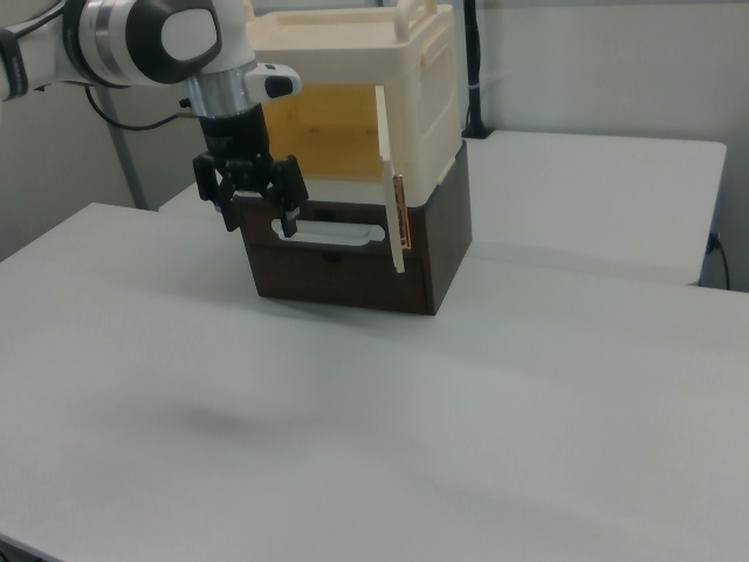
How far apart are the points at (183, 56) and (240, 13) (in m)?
0.109
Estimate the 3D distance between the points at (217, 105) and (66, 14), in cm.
17.3
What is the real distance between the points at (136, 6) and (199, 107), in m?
0.147
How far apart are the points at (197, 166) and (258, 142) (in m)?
0.108
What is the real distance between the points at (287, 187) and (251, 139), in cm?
7.0
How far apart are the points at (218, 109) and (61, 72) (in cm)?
16.4
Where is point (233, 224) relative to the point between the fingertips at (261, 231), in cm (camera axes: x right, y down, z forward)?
-4.0, -1.0, 1.5
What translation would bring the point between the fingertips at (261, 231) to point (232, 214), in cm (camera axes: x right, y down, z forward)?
-4.0, -2.2, 1.1
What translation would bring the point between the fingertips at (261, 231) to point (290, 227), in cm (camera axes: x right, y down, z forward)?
4.2, -0.2, -3.5
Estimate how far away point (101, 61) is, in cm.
71.3
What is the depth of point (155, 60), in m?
0.693
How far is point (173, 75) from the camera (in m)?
0.715
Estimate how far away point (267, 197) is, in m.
0.870
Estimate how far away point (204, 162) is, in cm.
89.8
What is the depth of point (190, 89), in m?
0.801
